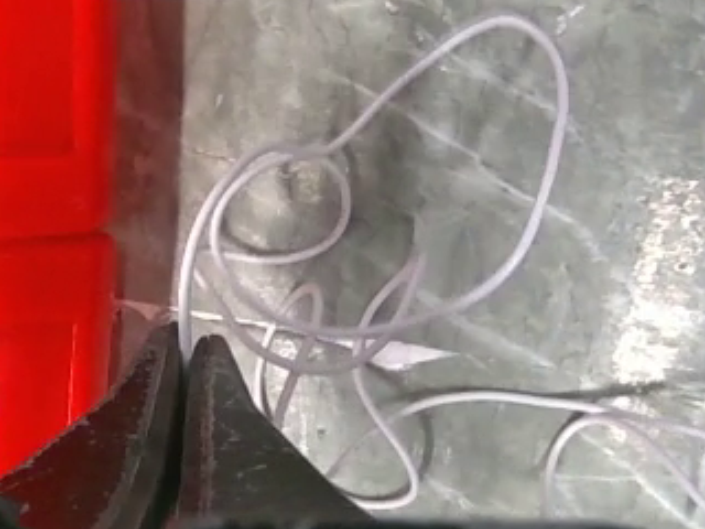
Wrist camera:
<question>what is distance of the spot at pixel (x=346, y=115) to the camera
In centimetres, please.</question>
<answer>17.9 centimetres, roughly.</answer>
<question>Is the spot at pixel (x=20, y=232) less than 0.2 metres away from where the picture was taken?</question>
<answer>yes</answer>
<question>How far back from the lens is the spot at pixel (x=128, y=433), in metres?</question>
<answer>I'd say 0.095 metres.</answer>
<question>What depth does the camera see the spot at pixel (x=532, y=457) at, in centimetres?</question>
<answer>Approximately 19.1 centimetres.</answer>
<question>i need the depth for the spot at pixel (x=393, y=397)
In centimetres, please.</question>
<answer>About 19.2 centimetres from the camera.</answer>
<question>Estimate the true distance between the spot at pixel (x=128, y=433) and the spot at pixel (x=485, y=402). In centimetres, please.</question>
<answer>Best guess: 10.9 centimetres.</answer>
